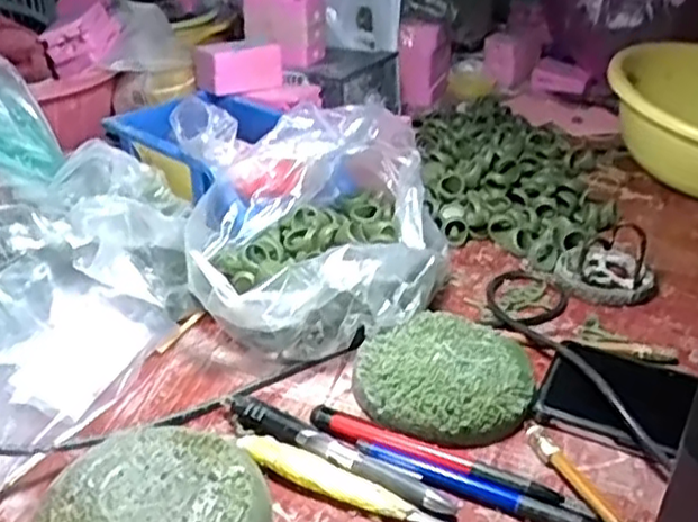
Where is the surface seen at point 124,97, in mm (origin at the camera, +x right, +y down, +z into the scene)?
(-214, -156, 734)

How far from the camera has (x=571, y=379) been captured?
455 millimetres

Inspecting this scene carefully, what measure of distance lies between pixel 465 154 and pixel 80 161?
13.60 inches

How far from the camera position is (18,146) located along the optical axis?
0.56 meters

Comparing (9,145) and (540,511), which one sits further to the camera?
(9,145)

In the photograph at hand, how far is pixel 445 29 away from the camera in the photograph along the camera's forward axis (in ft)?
3.07

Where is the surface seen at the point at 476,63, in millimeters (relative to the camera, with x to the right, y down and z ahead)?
(175, -272, 1062)

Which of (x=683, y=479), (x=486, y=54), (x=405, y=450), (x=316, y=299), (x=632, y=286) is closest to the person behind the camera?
(x=683, y=479)

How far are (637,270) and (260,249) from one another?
277 millimetres

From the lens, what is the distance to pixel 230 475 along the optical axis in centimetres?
36.1

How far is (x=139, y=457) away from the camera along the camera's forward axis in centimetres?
36.8

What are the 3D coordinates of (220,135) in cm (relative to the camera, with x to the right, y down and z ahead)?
(-9.5, -9.2, 56.8)

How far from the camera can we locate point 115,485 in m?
0.35

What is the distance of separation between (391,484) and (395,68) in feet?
1.73

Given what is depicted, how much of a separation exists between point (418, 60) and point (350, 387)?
0.56 metres

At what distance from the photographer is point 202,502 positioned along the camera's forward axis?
34.6cm

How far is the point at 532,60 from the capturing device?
3.379 ft

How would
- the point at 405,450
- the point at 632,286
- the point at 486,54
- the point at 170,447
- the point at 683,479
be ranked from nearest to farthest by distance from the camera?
the point at 683,479
the point at 170,447
the point at 405,450
the point at 632,286
the point at 486,54

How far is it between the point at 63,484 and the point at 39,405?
0.327ft

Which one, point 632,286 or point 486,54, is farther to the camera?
point 486,54

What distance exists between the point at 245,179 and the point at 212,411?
0.19 metres

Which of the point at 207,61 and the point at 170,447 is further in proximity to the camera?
the point at 207,61

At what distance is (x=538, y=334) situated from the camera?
519 mm
